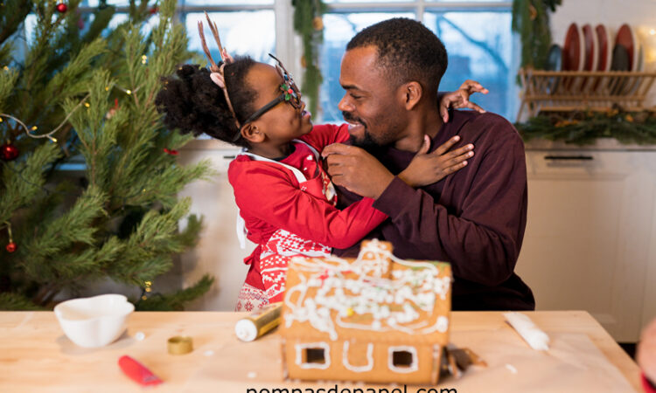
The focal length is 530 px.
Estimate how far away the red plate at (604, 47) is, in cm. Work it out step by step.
Opposite edges: (602, 24), (605, 71)
True span ≈ 23.2 cm
Span in pixels = √((605 − 602)² + (71 − 24)²) = 47 px
Depth = focal length × true span / span in pixels = 530 × 23.2 / 47 = 261.6 cm
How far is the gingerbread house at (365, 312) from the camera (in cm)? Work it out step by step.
Opposite edges: (281, 312), (450, 312)
True span ≈ 24.2 cm
Span in pixels = 450 − 281 = 169 px
Depth = focal length × true span / span in pixels = 530 × 24.2 / 169 = 75.9 cm
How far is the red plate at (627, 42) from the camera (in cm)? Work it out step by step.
Opposite edges: (621, 24), (635, 71)
True span ≈ 23.6 cm
Span in pixels = √((635 − 621)² + (71 − 24)²) = 49 px
Depth = focal length × true span / span in pixels = 530 × 23.6 / 49 = 255.3 cm
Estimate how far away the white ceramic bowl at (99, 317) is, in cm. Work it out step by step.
Opposite edges: (57, 321), (134, 308)
True span ≈ 13.7 cm
Span in pixels = √((134 − 57)² + (321 − 308)²) = 78 px
Depth = focal length × true span / span in pixels = 530 × 13.7 / 78 = 93.1 cm
